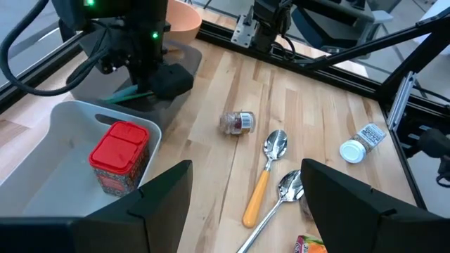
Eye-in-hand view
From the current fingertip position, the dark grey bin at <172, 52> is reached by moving 11.8 cm left, 4.4 cm up and 37.2 cm forward.
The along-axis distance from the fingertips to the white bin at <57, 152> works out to 17.7 cm.
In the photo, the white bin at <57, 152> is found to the left of the gripper.
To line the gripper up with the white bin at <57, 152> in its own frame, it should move 23.9 cm left and 7.8 cm down.
